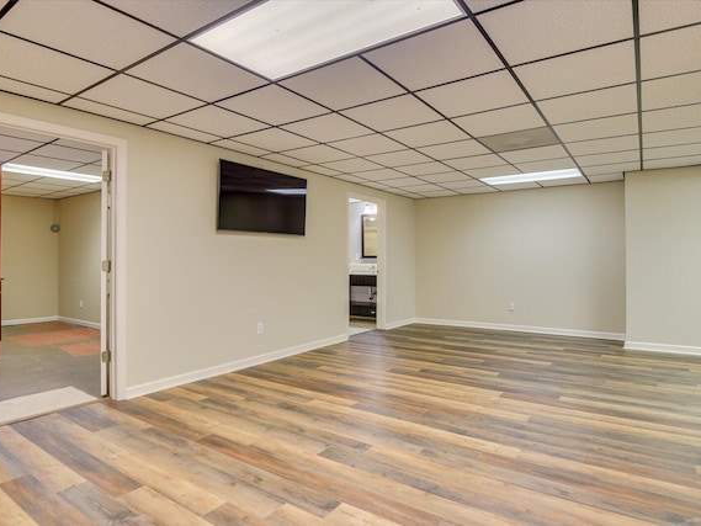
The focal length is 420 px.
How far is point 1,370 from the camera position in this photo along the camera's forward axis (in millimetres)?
4498

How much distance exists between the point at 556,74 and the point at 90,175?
5732mm

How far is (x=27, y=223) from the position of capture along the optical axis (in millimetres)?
7754

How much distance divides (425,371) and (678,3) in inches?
137

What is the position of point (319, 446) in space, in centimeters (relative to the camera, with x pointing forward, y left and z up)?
(263, 19, -114)

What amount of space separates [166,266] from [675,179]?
5.95 meters

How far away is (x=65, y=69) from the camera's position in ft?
8.27

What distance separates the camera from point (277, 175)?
487cm

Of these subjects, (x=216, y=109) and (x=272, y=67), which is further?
(x=216, y=109)

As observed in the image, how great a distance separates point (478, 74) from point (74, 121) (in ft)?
9.67

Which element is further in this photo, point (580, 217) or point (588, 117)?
point (580, 217)

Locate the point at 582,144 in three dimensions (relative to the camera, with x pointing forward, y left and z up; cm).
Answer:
(413, -227, 116)

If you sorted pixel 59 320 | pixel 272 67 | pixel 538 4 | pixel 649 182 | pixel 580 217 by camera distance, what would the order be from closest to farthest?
pixel 538 4
pixel 272 67
pixel 649 182
pixel 580 217
pixel 59 320

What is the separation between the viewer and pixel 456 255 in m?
7.47

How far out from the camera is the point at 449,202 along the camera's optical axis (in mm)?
7540

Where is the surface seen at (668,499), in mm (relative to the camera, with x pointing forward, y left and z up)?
(2017, -1527, -1136)

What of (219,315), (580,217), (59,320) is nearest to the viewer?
(219,315)

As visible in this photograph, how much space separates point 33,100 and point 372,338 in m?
4.75

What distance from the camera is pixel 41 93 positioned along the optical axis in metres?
2.89

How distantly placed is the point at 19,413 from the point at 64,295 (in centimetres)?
552

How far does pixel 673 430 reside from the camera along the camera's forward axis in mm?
2815

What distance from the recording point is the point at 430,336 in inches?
252

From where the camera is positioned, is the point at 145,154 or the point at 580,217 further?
the point at 580,217
